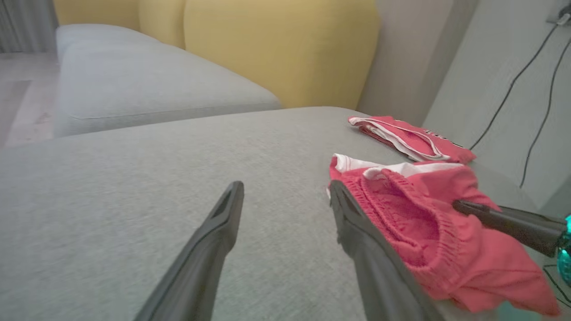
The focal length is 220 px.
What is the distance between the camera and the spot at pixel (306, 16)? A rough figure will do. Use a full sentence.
The z-distance from the camera to the spot at pixel (306, 16) is 630 mm.
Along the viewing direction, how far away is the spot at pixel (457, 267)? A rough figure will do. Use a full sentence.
Along the camera's viewing axis, the spot at pixel (457, 267) is 137 mm out.
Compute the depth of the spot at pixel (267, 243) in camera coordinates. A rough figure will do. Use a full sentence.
The distance between the lens and the spot at pixel (267, 243) is 164 mm.
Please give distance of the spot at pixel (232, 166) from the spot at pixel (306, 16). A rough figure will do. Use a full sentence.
A string stretched from the spot at pixel (232, 166) to the spot at pixel (306, 16) would measure 608 mm.
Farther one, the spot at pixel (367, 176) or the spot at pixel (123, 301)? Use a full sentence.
In terms of distance to the camera, between the spot at pixel (367, 176) and the spot at pixel (123, 301) the larger belongs to the spot at pixel (367, 176).
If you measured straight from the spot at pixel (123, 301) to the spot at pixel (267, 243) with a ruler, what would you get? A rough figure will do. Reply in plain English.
Straight-line distance, the spot at pixel (123, 301) to the spot at pixel (267, 243): 92 mm.
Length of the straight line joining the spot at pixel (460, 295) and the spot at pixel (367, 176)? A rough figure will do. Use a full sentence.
Taking depth into account, the spot at pixel (460, 295) and the spot at pixel (367, 176) are 111 mm apart.
